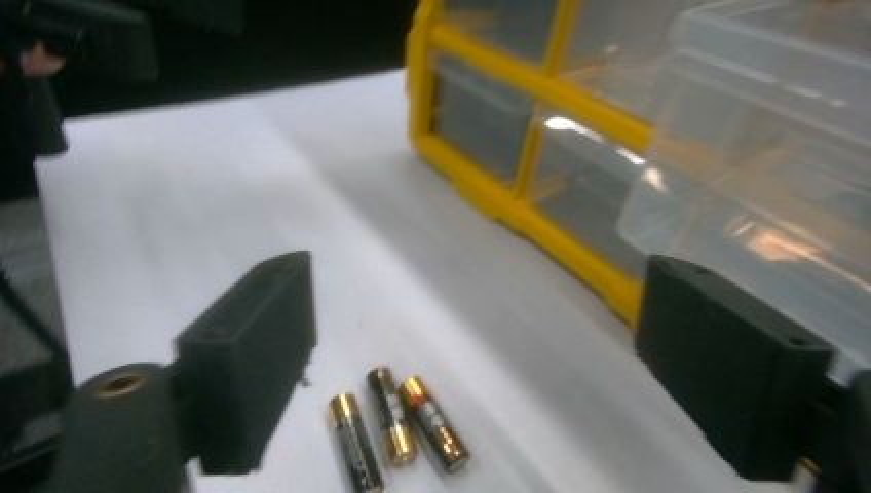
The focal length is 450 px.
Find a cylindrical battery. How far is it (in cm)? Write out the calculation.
Location: (440, 434)
Endpoints: (406, 380), (460, 467)
Size in the image = sqrt((460 - 406)**2 + (467 - 380)**2) = 102 px
Actual size ~ 4.9 cm
Distance = focal length * actual size / size in the image = 450 * 4.9 / 102 = 21.6 cm
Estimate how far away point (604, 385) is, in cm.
25.7
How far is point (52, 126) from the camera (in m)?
0.246
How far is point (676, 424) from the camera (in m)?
0.242
